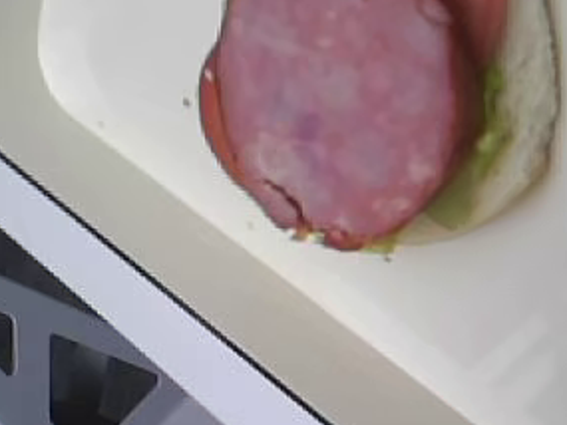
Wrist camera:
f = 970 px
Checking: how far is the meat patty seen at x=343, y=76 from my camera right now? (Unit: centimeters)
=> Approximately 19.3 centimeters.
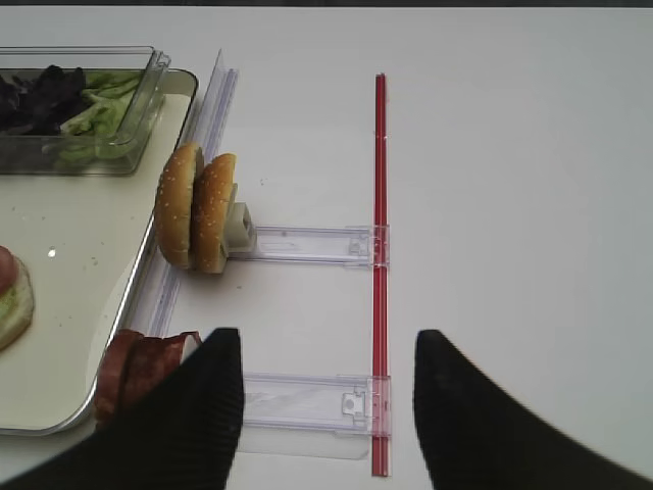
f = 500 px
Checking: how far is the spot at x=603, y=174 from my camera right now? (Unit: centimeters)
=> Approximately 44.3 centimeters.
